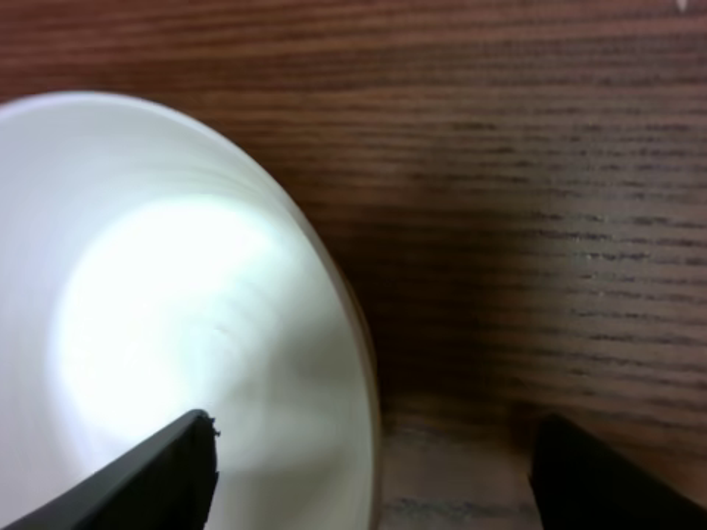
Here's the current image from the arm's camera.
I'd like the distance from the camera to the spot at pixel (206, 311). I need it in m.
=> 0.122 m
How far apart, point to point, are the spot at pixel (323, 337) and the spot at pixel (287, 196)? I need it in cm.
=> 3.6 cm
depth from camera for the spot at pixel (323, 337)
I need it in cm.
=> 11.6 cm
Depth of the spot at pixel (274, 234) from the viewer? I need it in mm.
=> 117 mm
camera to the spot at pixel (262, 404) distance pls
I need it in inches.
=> 4.8 in
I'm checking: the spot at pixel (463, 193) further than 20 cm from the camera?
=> No
